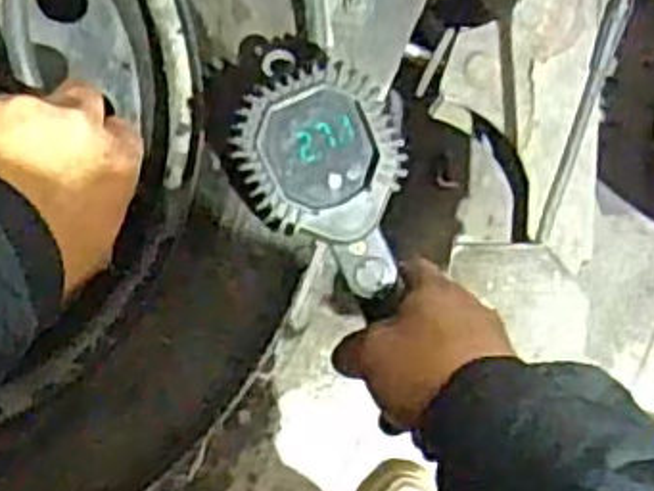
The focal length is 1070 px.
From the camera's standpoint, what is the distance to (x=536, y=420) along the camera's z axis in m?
0.451

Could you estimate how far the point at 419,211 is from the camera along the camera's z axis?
5.031 feet

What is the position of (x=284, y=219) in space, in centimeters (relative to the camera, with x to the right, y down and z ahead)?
(-2.2, -1.3, 55.1)

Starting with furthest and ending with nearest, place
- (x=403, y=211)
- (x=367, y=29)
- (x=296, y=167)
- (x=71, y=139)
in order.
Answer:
(x=403, y=211) > (x=367, y=29) > (x=296, y=167) > (x=71, y=139)

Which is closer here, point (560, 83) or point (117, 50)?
point (117, 50)

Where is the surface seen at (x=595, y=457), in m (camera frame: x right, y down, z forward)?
(0.109, 0.086, 0.435)

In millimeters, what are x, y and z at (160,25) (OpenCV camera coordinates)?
(-95, -125, 608)

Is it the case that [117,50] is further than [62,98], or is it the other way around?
[117,50]

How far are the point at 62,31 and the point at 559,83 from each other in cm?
74.5

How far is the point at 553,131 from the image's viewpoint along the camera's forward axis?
1.187 metres

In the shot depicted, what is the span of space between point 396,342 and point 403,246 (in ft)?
3.251

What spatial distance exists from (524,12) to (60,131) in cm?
84.0

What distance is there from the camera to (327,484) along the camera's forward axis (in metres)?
1.447

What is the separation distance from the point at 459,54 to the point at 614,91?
0.394 meters

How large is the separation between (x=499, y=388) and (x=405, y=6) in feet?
2.581

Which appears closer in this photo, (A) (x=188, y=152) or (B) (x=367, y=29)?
(A) (x=188, y=152)

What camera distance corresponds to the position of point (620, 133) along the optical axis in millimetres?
1479

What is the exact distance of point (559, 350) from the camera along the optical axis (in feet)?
3.784

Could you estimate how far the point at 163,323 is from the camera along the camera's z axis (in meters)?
0.586

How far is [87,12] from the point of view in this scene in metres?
0.601

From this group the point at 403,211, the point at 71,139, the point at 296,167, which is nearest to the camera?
the point at 71,139

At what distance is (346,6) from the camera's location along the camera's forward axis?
1.169 m

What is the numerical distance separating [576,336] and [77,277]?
78.3 centimetres
